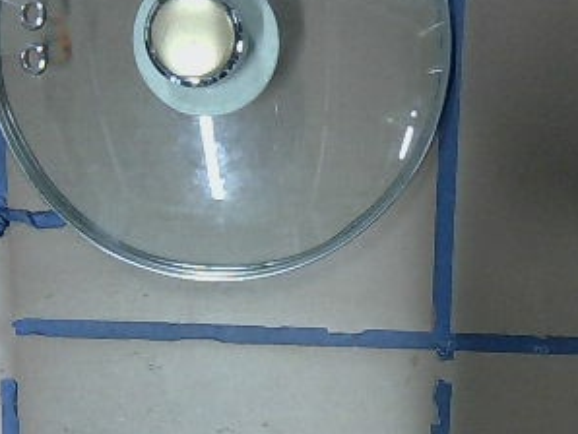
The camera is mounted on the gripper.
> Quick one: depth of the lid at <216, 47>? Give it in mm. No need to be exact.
411 mm, roughly.
